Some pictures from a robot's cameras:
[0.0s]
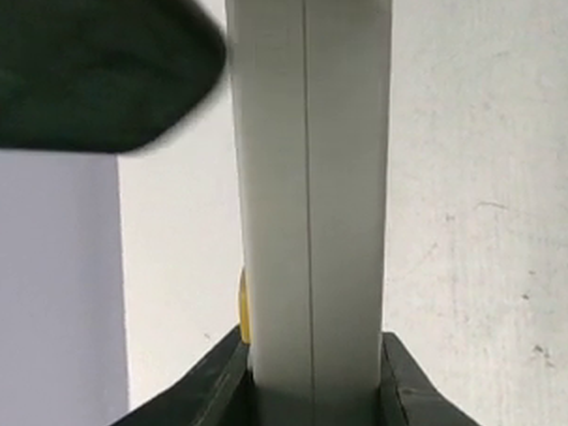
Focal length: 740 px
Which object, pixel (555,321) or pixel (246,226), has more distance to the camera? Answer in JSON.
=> {"estimate": "pixel (555,321)"}
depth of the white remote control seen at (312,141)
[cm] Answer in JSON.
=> {"estimate_cm": 9.5}
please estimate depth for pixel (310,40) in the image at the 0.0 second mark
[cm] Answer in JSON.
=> {"estimate_cm": 9.0}
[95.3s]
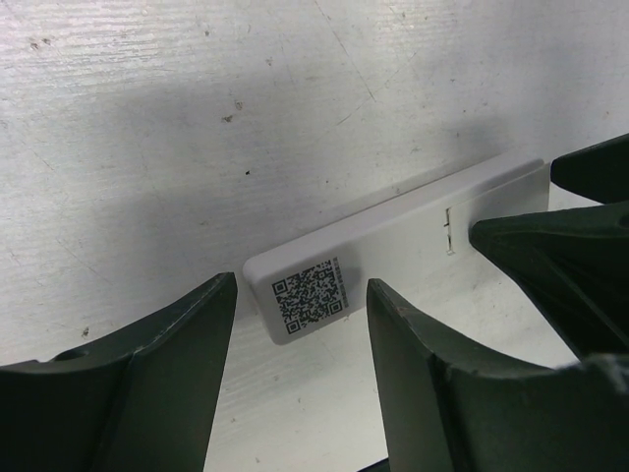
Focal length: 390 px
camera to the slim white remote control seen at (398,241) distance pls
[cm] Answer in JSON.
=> {"estimate_cm": 16.3}
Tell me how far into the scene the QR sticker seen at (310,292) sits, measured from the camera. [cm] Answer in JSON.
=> {"estimate_cm": 15.5}
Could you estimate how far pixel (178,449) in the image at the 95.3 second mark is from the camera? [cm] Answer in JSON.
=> {"estimate_cm": 9.0}
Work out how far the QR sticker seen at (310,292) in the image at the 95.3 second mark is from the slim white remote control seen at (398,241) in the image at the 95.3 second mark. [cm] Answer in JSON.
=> {"estimate_cm": 4.3}
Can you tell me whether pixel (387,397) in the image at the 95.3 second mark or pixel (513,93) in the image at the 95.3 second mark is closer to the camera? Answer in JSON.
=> {"estimate": "pixel (387,397) in the image at the 95.3 second mark"}
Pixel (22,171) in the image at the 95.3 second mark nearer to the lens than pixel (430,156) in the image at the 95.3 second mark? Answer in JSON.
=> {"estimate": true}
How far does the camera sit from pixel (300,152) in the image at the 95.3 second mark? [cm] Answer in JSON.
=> {"estimate_cm": 15.7}
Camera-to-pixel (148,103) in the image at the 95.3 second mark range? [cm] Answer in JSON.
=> {"estimate_cm": 13.1}
